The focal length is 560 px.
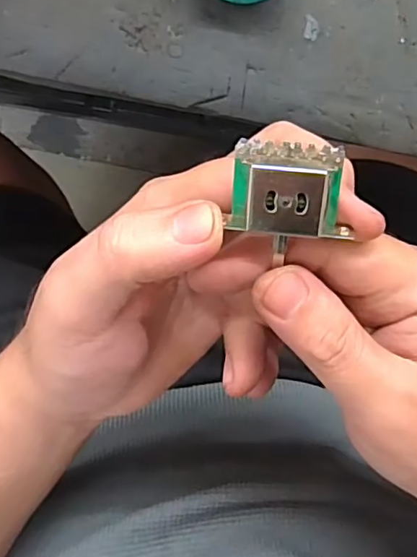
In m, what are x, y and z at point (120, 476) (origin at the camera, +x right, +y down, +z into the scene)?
(-0.049, 0.113, 0.357)

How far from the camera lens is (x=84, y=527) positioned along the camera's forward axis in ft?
1.06

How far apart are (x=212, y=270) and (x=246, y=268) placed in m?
0.01

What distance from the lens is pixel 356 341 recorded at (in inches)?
7.54

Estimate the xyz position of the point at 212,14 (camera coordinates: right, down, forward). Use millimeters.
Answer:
(2, -149, 301)

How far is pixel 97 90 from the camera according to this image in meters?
0.31

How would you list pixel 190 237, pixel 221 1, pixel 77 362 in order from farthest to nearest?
pixel 221 1 > pixel 77 362 > pixel 190 237

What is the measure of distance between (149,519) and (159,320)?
123mm

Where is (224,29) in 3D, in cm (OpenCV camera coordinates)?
(0.8, -14.1, 30.2)

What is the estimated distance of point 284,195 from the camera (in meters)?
0.17

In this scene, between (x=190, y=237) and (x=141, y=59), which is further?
(x=141, y=59)

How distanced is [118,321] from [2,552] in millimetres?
188

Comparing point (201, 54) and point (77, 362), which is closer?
point (77, 362)

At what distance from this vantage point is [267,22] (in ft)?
0.99

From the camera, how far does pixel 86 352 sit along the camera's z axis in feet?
0.68

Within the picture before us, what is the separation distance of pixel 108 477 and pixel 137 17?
264 mm

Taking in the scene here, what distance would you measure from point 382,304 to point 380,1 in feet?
0.66

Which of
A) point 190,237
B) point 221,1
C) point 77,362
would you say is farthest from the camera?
point 221,1

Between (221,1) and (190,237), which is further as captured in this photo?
(221,1)

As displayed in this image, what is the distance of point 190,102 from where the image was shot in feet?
1.01

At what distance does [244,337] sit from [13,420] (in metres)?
0.11

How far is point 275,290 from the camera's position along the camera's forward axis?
0.19 m

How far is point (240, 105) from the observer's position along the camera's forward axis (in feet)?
1.00
